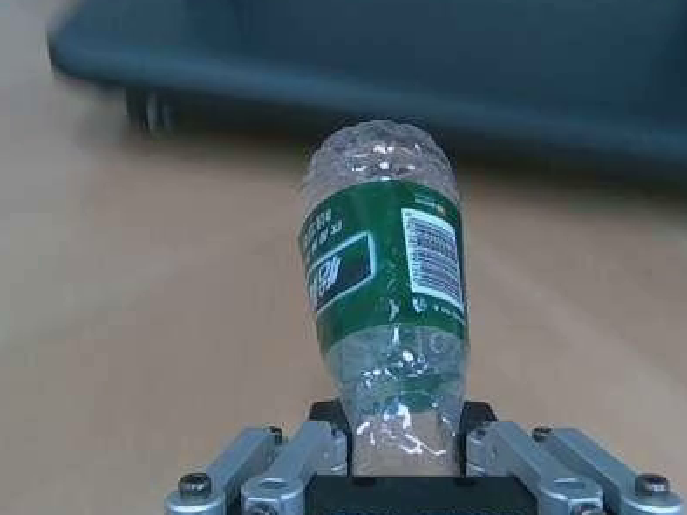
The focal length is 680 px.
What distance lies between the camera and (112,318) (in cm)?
38.8

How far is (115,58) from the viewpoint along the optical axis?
0.445 metres

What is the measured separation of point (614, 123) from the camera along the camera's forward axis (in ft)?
1.559

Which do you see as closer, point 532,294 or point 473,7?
point 532,294

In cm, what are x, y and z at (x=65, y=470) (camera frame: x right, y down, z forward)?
(-12.8, 9.8, 31.6)

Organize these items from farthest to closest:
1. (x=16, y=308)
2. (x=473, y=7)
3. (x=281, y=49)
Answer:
(x=473, y=7) → (x=281, y=49) → (x=16, y=308)

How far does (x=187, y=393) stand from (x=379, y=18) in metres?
0.343

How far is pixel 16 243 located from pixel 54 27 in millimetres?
149

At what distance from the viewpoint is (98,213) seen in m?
0.453

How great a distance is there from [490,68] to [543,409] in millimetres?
261

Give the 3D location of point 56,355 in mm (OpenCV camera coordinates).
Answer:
(-151, 52, 364)

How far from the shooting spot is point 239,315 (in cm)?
40.4

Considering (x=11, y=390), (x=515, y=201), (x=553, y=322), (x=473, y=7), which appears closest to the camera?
(x=11, y=390)

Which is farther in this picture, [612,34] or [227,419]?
[612,34]

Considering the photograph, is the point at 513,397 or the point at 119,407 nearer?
the point at 119,407

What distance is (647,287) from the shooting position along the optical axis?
1.561 feet

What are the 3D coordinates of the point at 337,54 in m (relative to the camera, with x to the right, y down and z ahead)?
(-0.004, -0.145, 0.490)

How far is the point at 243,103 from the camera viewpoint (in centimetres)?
45.9

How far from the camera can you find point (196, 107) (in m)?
0.463

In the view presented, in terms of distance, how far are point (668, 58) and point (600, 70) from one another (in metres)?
0.086

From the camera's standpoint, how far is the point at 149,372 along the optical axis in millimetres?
363

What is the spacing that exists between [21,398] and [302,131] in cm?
30.7

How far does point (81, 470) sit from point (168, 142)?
28.1 cm
